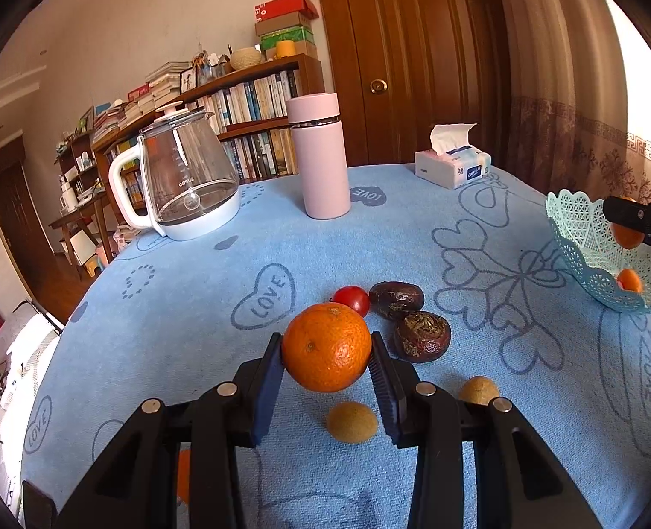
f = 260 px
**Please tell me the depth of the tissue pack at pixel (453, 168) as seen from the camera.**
Looks like 0.364 metres.

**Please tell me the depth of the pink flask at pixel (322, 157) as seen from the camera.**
Looks like 0.301 metres.

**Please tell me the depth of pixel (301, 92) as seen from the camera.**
Looks like 0.916 metres.

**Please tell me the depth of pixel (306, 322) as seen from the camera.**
Looks like 0.107 metres.

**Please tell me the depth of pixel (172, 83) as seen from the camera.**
Looks like 0.894 metres.

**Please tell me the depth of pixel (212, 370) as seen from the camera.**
Looks like 0.176 metres.

